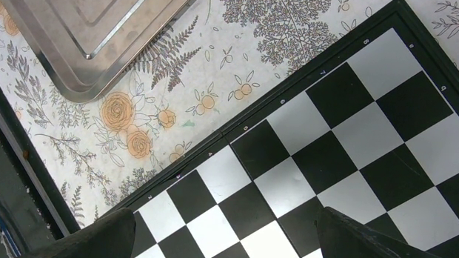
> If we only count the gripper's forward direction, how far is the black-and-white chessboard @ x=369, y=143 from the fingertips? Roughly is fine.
Approximately 3 in.
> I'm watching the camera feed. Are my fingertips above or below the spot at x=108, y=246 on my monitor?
Above.
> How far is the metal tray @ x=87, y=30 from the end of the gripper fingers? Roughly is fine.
Approximately 11 in.
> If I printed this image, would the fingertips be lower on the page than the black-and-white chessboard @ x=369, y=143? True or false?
True.
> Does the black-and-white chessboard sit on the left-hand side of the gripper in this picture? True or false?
False.
